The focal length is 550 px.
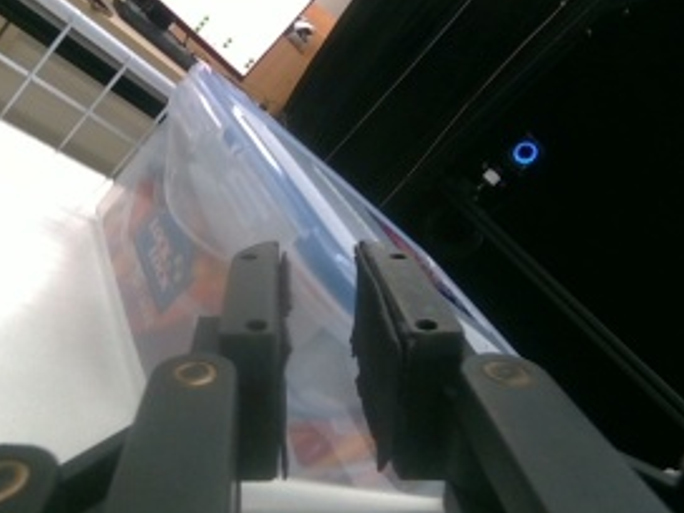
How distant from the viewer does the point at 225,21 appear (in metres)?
1.579

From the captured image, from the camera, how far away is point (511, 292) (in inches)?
53.12

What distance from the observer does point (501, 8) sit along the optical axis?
129.9 cm

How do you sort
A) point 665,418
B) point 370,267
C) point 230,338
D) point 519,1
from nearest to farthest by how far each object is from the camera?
point 230,338 → point 370,267 → point 665,418 → point 519,1

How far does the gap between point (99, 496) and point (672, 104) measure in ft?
4.915

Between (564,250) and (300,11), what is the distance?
1.030m

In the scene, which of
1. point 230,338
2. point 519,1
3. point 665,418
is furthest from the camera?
point 519,1

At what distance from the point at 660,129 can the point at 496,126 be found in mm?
345

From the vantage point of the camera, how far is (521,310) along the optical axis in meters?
1.326

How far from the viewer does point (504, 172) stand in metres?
1.435

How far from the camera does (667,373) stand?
3.807 feet

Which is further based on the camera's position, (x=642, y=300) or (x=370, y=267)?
(x=642, y=300)

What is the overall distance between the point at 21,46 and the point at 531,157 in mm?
1207

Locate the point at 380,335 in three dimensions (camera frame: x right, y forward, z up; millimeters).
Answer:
(6, 87, -12)

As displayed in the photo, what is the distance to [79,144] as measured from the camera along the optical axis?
1.348 m

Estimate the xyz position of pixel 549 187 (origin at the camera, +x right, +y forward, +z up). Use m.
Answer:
(0.488, 1.382, 0.165)

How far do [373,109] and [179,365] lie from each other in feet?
4.289

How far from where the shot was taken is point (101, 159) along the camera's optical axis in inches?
55.11

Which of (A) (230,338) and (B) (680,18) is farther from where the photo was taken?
(B) (680,18)

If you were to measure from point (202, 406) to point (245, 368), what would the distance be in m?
0.013

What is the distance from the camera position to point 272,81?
2.280m

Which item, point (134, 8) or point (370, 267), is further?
point (134, 8)

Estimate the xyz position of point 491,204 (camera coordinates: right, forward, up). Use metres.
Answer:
(0.370, 1.442, 0.130)
